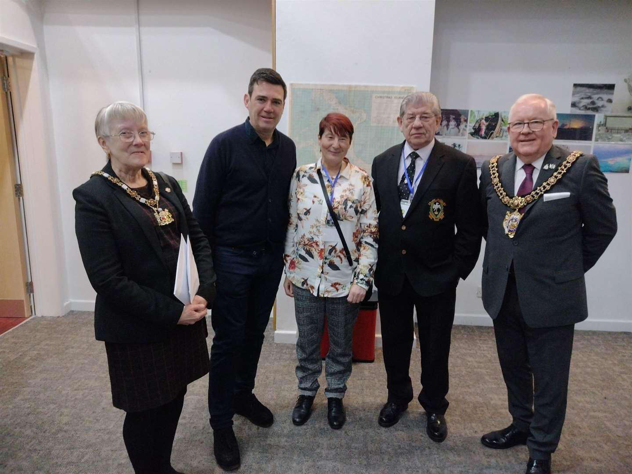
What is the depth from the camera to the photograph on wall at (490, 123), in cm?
331.4
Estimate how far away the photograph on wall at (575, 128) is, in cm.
328.7
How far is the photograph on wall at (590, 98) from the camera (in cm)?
324.2
